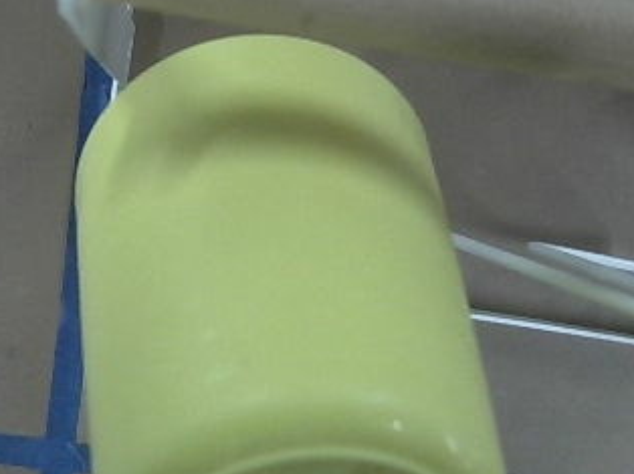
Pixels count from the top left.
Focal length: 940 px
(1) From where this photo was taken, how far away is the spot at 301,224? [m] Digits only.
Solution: 0.143
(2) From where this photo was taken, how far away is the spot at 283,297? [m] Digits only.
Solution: 0.135
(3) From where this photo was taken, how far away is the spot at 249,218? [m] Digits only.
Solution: 0.144
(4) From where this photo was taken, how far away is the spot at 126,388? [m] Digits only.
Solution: 0.137
